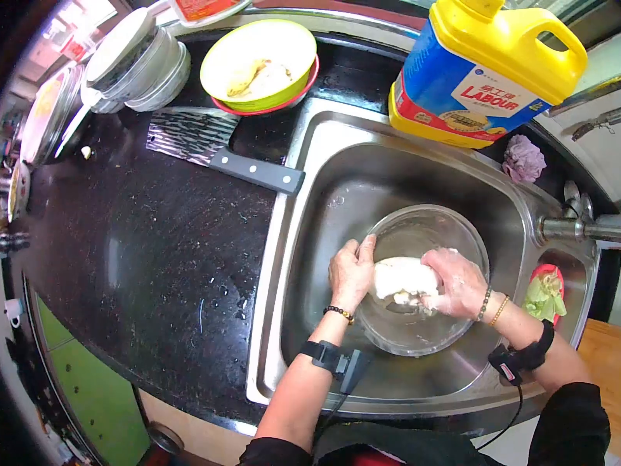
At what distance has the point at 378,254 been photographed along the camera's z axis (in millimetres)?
513

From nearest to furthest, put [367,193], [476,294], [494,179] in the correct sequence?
[476,294] < [494,179] < [367,193]

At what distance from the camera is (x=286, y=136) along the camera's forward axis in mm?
275

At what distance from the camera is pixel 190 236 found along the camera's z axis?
28.3 centimetres

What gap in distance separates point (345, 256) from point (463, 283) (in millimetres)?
177

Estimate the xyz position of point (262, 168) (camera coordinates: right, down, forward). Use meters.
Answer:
(-0.054, -0.071, 0.256)

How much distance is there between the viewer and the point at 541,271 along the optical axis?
0.357 meters

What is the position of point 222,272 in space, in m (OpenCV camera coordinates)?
(-0.111, 0.048, 0.281)

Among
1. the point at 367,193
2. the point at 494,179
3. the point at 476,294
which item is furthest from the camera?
the point at 367,193

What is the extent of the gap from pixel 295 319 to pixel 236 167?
321 mm

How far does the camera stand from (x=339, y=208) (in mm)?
468

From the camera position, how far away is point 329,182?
1.500ft

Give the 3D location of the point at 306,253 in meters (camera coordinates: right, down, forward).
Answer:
(-0.008, 0.039, 0.469)

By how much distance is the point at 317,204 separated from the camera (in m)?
0.460

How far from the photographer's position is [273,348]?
29.4cm

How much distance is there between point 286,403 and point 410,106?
0.360 metres

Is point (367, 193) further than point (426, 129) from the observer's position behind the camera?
Yes

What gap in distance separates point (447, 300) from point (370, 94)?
0.293m

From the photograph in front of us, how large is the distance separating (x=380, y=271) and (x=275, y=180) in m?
0.213

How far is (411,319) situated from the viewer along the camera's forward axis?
18.14 inches

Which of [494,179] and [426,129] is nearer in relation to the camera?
[426,129]

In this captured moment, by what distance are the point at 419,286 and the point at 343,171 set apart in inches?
10.44
